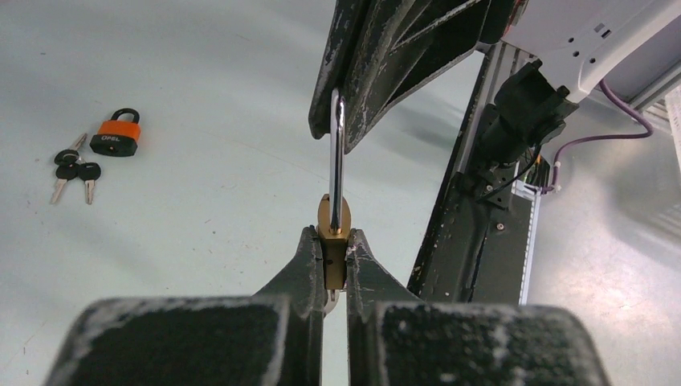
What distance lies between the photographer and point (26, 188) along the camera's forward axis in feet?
1.250

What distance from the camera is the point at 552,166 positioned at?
1.805 ft

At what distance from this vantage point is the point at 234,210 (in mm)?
415

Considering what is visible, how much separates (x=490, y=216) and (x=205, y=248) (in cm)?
36.9

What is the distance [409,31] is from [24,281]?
0.424 metres

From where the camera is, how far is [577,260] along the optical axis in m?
0.468

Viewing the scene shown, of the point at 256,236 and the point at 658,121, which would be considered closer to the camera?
the point at 256,236

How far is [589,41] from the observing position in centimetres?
37.5

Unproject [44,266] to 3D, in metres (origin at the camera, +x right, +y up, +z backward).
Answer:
(-0.302, -0.074, -0.346)

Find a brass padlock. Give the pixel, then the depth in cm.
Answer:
[335, 229], 12.6 cm

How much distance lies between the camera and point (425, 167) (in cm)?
50.4

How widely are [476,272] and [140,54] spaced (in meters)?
0.565

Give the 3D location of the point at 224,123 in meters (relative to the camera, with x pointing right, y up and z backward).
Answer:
(-0.164, 0.097, -0.476)

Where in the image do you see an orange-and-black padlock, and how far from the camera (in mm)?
(117, 133), 411 mm

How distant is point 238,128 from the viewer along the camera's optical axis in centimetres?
47.6

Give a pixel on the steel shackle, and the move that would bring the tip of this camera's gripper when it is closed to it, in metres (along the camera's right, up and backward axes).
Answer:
(337,153), offset (0.000, 0.032, 0.031)

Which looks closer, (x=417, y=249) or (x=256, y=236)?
(x=256, y=236)

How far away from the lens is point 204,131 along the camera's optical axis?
464mm

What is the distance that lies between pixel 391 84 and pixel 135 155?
1.329ft

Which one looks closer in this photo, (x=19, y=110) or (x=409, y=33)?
(x=409, y=33)
